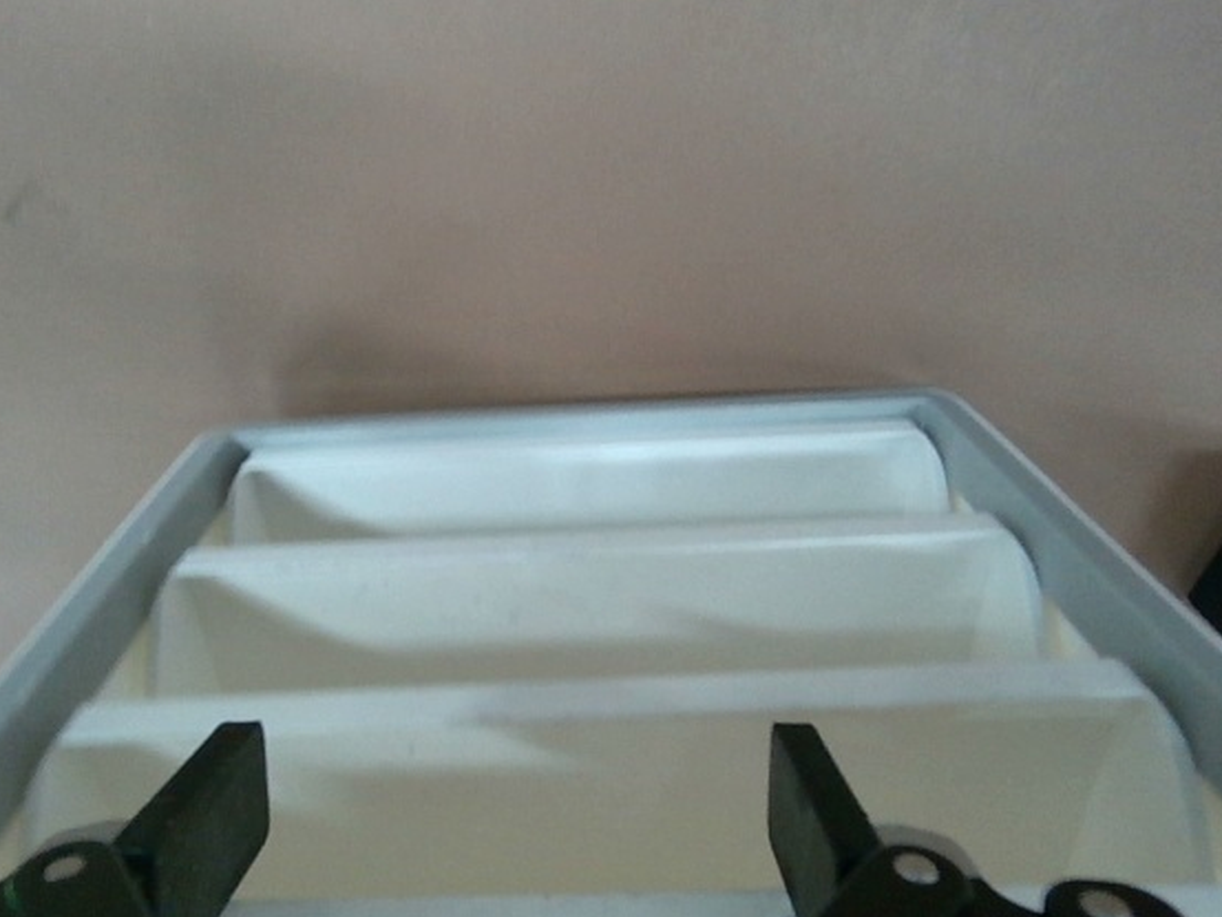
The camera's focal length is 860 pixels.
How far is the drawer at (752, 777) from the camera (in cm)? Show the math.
Real size ≈ 25.4 cm
Opposite edges: (35, 795), (1188, 767)
Size in the image = √((1188 - 35)² + (795 - 767)²) = 1153 px
Depth = focal length · real size / size in the image = 860 · 25.4 / 1153 = 18.9 cm
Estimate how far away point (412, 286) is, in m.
0.315
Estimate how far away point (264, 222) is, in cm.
30.7
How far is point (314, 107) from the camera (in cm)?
28.9
